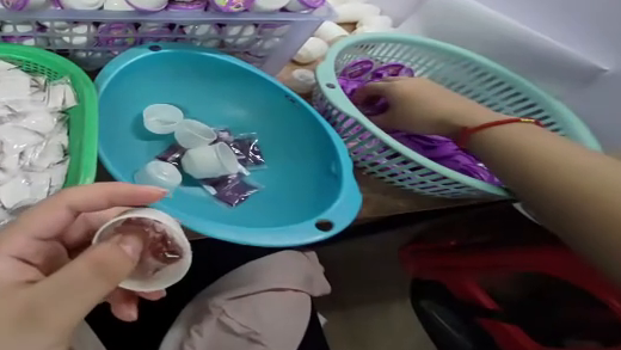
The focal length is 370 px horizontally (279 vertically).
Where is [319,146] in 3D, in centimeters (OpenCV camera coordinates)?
(0.9, -3.7, 42.3)

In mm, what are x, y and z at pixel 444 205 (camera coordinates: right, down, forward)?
(133, 37, 557)

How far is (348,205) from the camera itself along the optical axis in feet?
1.17

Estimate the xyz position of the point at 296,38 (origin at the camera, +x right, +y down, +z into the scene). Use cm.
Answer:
(-0.5, -20.7, 45.1)

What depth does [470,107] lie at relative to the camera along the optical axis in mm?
486

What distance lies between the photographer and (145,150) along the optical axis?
385mm

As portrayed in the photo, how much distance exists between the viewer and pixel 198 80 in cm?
40.9

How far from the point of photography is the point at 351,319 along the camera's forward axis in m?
1.35

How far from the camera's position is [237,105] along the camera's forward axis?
437 millimetres

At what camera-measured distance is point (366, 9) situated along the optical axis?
27.88 inches

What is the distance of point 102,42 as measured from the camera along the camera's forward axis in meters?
0.33

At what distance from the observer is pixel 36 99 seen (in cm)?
28.3
